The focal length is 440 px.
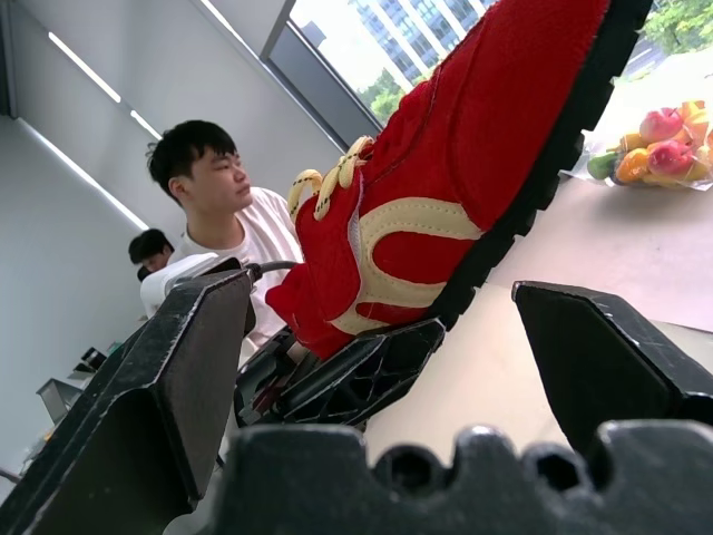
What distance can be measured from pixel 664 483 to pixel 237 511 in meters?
0.043

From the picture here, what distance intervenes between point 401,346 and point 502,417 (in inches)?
11.50

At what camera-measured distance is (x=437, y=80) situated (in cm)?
11.4

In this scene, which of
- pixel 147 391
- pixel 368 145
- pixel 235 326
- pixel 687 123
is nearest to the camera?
pixel 147 391

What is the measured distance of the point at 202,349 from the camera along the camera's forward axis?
0.072 metres

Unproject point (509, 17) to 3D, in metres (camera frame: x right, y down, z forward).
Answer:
(0.036, -0.056, 0.099)

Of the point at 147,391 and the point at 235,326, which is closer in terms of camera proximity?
the point at 147,391

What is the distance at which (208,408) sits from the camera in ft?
0.241

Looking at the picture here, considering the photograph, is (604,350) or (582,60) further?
(582,60)

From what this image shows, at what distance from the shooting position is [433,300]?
129 millimetres

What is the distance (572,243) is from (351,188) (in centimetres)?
42.7

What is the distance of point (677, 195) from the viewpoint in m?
0.417

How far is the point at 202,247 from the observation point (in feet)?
3.152

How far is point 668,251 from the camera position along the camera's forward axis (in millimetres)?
377

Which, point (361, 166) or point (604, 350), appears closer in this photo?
point (604, 350)

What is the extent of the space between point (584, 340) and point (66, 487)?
7.9cm

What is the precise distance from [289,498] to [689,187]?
1.565 ft

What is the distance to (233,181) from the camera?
924 mm

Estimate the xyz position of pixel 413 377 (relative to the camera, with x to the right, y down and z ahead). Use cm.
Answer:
(1.9, 3.5, 13.6)

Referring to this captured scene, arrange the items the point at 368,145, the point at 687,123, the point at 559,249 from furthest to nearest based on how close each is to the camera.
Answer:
the point at 559,249 → the point at 687,123 → the point at 368,145

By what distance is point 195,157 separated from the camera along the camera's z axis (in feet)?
2.963

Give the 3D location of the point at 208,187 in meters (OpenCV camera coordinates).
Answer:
(-0.298, -0.161, 0.917)

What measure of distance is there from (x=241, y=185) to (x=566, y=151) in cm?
88.6
